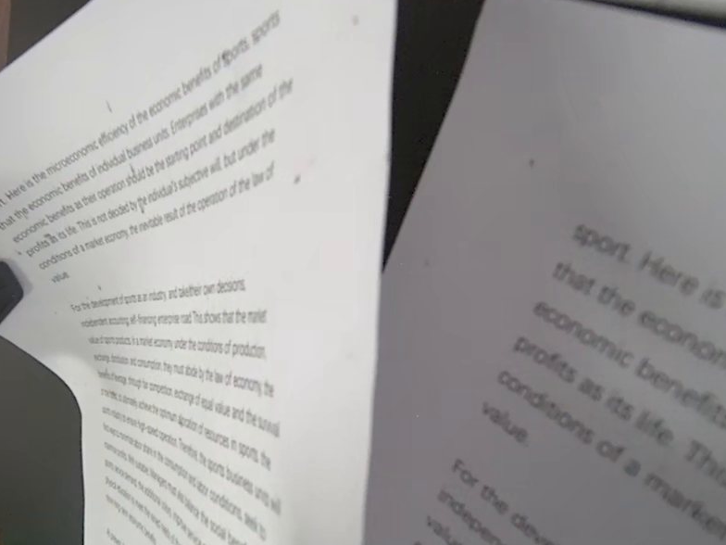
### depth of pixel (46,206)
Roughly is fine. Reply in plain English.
Pixel (46,206) is at a depth of 7 in.

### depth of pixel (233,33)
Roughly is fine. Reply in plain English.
Pixel (233,33) is at a depth of 5 in.

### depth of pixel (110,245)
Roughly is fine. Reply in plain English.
Pixel (110,245) is at a depth of 7 in.

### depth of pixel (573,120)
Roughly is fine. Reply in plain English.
Pixel (573,120) is at a depth of 4 in.

